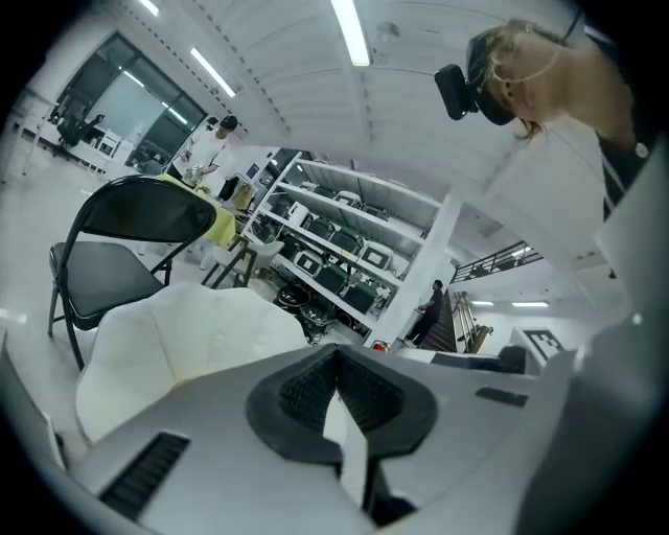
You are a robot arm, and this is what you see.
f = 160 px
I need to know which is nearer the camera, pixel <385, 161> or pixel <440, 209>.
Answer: pixel <440, 209>
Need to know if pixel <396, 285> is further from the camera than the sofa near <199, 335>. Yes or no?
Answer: yes
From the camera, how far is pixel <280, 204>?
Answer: around 199 centimetres
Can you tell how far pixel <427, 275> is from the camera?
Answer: around 168 centimetres
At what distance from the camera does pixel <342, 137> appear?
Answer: around 244 centimetres
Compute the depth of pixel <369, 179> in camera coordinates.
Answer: around 160 centimetres
